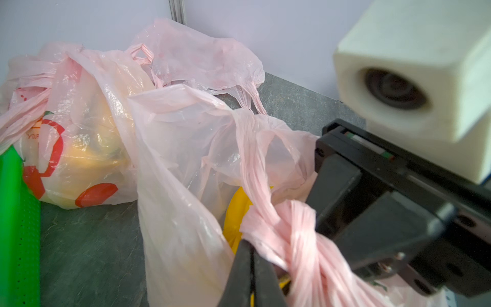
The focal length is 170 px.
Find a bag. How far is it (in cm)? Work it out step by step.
Position in the image: (67, 117)
Edge pixels: (75, 207), (78, 45)
Size in pixels = sqrt((78 - 75)**2 + (207 - 45)**2) = 162 px
Physical size ~ 22.1 cm
Distance from the camera = focal length * physical size / size in pixels = 170 * 22.1 / 162 = 23.2 cm
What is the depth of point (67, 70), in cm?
22.8
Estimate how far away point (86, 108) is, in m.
0.228
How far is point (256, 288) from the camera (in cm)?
6.4
